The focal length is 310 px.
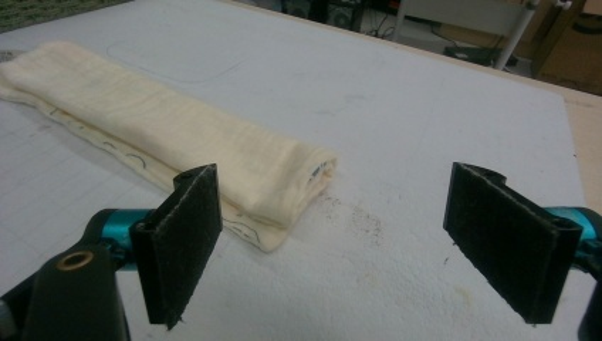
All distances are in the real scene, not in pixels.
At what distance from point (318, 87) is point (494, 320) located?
9.48 inches

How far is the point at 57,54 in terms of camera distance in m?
0.281

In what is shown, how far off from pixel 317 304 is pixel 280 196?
61 millimetres

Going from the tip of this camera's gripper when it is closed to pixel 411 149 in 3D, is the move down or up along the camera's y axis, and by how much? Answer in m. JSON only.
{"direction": "up", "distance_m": 0.026}

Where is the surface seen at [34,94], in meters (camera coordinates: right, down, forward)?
(-0.220, -0.064, 0.254)

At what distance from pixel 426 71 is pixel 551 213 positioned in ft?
1.086

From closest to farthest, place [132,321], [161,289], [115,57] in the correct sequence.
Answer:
1. [161,289]
2. [132,321]
3. [115,57]

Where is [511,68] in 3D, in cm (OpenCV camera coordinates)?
(137.3, -66.2, 198.0)

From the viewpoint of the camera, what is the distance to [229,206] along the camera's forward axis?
0.193m

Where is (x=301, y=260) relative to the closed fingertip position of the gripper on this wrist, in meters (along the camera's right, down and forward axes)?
(-0.008, 0.042, 0.061)

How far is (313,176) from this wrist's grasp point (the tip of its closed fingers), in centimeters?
7.7

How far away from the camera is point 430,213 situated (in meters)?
0.205

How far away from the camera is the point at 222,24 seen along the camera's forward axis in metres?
0.422

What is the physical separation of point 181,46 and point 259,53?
0.304ft

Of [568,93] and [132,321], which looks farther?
[568,93]

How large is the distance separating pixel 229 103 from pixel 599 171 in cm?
31.8

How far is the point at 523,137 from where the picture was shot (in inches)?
10.96

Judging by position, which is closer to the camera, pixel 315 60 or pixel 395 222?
pixel 395 222

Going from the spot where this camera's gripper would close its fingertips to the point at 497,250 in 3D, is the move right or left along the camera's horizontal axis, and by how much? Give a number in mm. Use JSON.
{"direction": "right", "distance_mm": 42}

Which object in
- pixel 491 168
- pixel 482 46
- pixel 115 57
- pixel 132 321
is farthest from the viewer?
pixel 482 46

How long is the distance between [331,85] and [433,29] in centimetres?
257.6

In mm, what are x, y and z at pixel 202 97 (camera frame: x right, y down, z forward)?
(-91, -69, 286)

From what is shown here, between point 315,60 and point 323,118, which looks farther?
point 315,60

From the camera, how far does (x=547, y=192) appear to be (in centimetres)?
22.9

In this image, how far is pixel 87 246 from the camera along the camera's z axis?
0.064 m

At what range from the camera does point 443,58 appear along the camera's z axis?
39.9 centimetres

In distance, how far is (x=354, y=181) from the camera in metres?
0.222
